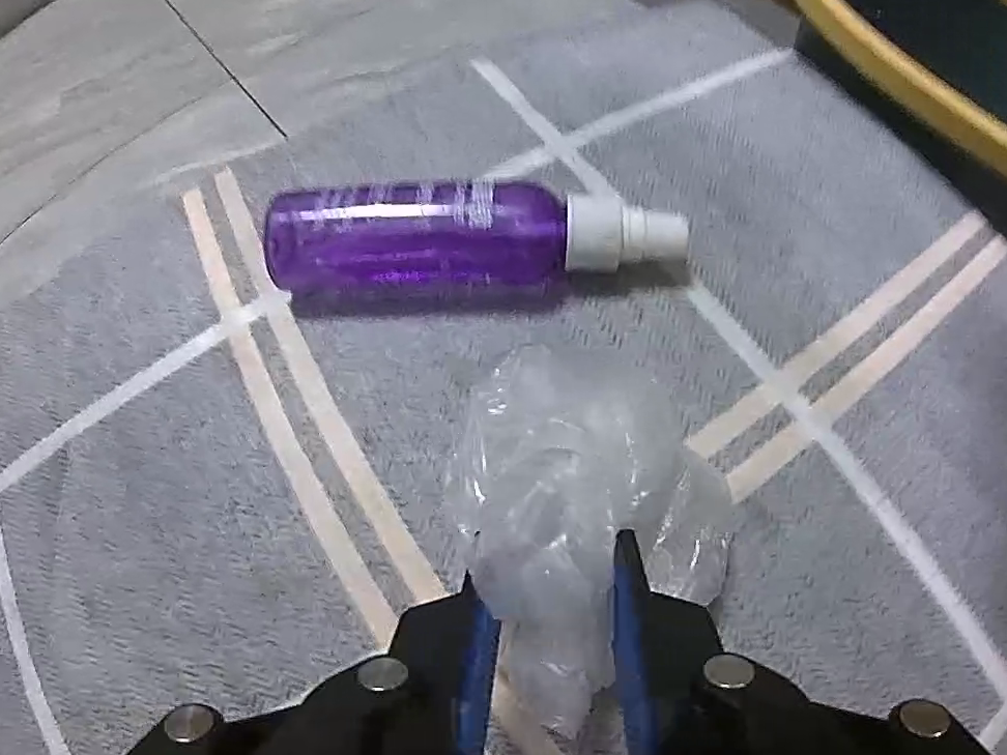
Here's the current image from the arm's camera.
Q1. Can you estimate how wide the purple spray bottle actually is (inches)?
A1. 1.2

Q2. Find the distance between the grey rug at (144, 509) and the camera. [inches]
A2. 6.4

